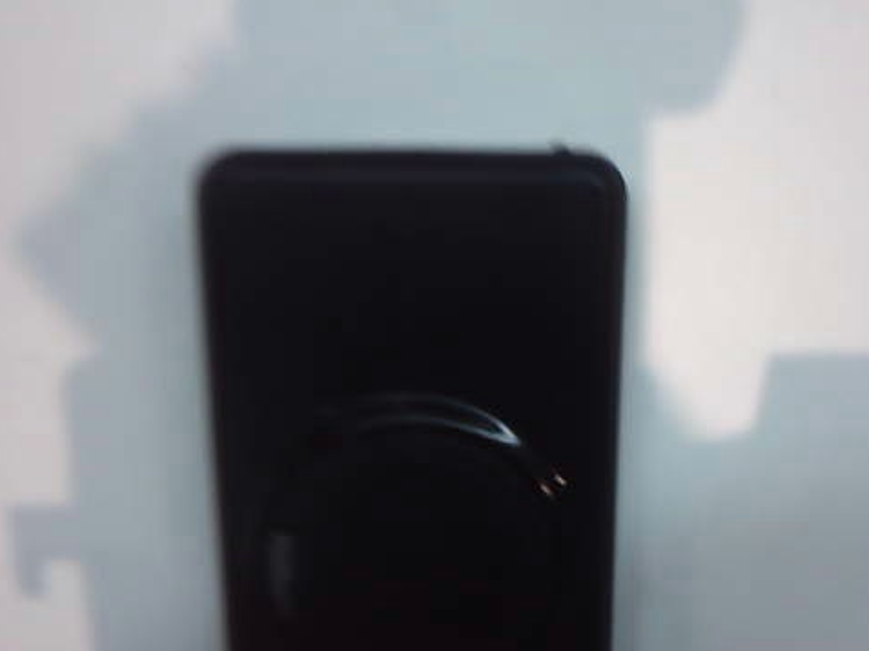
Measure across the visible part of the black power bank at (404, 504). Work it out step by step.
Physical size ≈ 6.7 cm
Endpoints: (219, 504), (613, 504)
Apparent size = 613 − 219 = 394 px
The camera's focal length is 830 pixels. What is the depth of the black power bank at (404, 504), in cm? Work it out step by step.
Distance from the camera = focal length × physical size / apparent size = 830 × 6.7 / 394 = 14.1 cm
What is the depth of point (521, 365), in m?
0.137
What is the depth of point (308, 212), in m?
0.131
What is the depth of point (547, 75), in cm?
14.3
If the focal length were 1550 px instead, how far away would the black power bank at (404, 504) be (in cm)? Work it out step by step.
Distance from the camera = focal length × physical size / apparent size = 1550 × 6.7 / 394 = 26.4 cm
